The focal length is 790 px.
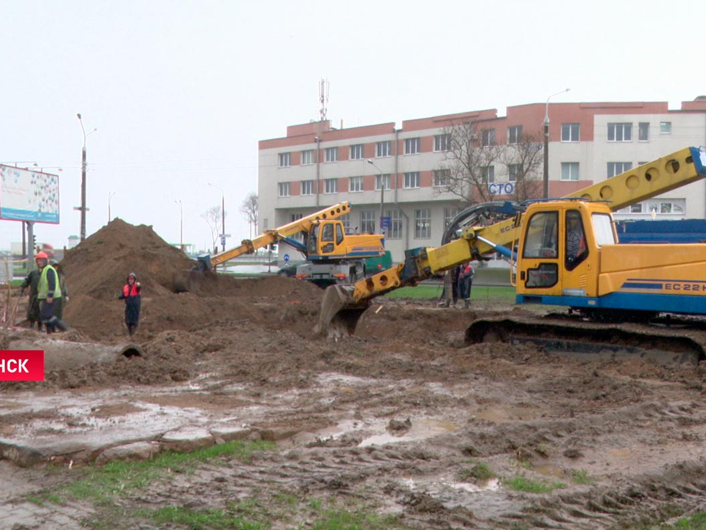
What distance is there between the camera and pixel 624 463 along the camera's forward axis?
6.49 meters

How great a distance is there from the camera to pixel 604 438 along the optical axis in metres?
7.32

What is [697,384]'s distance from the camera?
1003 cm

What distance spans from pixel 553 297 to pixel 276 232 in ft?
58.0

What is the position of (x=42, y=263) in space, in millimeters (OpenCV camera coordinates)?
(-5832, -26, 15134)

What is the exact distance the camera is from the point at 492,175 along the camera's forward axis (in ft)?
173

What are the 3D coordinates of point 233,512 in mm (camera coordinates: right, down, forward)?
(-801, 1656, 5319)

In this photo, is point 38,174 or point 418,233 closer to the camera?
point 38,174

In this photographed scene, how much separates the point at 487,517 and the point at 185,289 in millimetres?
22929

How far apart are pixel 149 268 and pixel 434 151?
35.9 m

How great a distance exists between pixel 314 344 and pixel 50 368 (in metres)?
4.89

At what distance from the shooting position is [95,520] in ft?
17.3

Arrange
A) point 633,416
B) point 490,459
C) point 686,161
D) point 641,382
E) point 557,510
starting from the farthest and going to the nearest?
point 686,161, point 641,382, point 633,416, point 490,459, point 557,510

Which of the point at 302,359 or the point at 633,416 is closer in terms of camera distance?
the point at 633,416

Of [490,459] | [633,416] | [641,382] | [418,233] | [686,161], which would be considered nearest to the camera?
[490,459]

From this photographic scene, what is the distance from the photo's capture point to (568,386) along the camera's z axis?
33.4 ft

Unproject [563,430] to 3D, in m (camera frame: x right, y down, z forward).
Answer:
(2.05, 1.61, 7.55)

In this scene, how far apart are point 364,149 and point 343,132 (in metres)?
2.73

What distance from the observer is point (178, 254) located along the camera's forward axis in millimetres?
28683

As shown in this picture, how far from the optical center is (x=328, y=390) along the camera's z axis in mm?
10250

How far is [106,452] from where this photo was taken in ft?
22.0

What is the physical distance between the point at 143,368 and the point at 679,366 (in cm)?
776

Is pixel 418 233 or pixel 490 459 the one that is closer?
pixel 490 459
